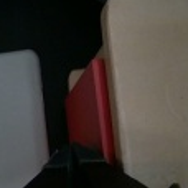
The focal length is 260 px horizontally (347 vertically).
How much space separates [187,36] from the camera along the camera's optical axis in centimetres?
13.7

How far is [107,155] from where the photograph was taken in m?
0.126

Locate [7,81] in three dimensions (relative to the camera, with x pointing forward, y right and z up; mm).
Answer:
(209, -72, 8)

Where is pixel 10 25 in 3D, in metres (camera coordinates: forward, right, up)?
(0.217, -0.071, 0.044)

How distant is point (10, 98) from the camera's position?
20.8 centimetres

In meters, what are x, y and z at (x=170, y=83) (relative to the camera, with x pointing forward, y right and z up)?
(0.131, 0.036, 0.004)

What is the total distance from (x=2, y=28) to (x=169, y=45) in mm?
142

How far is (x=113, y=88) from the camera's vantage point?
12.5 cm

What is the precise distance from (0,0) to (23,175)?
0.113 m

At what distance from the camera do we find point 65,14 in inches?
9.14

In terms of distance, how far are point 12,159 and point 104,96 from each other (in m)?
0.108

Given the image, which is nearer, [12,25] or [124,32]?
[124,32]

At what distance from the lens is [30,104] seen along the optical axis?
212 millimetres

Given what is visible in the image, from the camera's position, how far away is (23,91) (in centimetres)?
21.2

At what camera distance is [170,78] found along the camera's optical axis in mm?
131

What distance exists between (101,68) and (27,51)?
0.105 m

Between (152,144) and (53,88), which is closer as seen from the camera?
(152,144)

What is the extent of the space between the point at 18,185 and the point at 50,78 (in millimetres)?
72

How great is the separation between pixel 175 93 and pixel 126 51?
28mm

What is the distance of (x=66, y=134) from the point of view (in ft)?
0.712

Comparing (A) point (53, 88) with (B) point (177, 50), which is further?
(A) point (53, 88)
